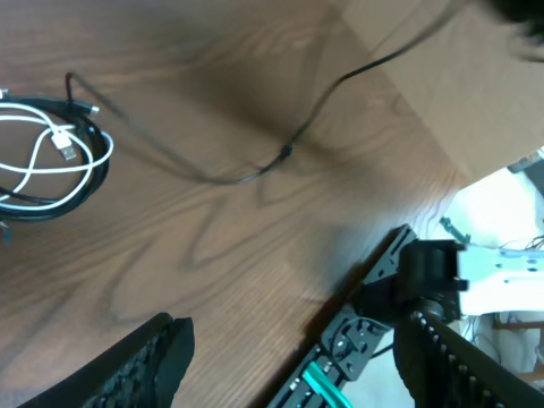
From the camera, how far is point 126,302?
0.361 m

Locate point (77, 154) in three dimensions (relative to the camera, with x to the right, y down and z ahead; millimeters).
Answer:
(-203, -52, 398)

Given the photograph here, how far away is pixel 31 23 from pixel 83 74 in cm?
7.8

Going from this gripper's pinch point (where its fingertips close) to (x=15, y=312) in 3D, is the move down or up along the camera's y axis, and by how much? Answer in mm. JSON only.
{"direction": "down", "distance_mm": 55}

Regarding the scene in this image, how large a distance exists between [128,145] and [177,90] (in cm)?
12.2

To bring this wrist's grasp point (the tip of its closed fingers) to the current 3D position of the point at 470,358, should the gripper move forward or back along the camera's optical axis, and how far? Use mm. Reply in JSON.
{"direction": "back", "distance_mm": 29}

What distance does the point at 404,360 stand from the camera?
0.099 meters

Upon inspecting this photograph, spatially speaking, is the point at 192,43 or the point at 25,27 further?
the point at 192,43

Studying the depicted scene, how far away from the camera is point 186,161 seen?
1.532 ft

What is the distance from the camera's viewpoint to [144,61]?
50.0 centimetres

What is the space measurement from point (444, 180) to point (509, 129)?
17.4 centimetres

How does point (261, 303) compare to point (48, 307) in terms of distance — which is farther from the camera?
point (261, 303)

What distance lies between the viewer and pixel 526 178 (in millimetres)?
3495

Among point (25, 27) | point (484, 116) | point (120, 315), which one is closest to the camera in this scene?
point (120, 315)

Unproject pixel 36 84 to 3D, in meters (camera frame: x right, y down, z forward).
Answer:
(-0.252, -0.128, 0.408)

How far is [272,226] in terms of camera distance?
19.47 inches

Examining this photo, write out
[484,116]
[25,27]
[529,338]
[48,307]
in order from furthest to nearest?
[529,338]
[484,116]
[25,27]
[48,307]

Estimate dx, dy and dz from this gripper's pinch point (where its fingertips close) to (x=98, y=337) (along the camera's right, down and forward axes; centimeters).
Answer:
(-16.0, 8.5, 24.1)

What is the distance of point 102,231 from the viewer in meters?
0.378

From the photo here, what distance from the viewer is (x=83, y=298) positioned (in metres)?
0.343

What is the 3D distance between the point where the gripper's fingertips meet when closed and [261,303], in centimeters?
35.2

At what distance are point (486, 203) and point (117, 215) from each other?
9.947 feet

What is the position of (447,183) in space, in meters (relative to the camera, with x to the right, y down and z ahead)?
(0.399, -0.048, 0.813)

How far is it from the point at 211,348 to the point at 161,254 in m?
0.111

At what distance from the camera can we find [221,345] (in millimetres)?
390

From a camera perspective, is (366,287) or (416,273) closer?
(416,273)

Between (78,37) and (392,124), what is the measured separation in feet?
1.979
